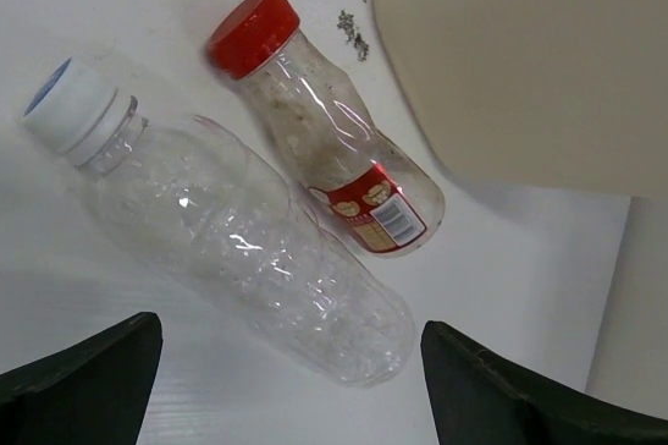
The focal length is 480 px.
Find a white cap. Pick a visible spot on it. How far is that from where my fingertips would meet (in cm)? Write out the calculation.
Where the fingertips would meet: at (288, 329), depth ≈ 14.9 cm
White cap: at (78, 109), depth ≈ 15.1 cm
Forward = object depth − fingertip depth = 15.1 − 14.9 = 0.2 cm
Right of the fingertips ≈ -6.7 cm
Down from the fingertips ≈ -7.0 cm
Straight-line distance = √(forward² + right² + down²) = √(0.2² + (-6.7)² + (-7.0)²) = 9.7 cm
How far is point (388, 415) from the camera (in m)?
0.362
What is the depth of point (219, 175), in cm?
19.2
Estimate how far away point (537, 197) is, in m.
0.462
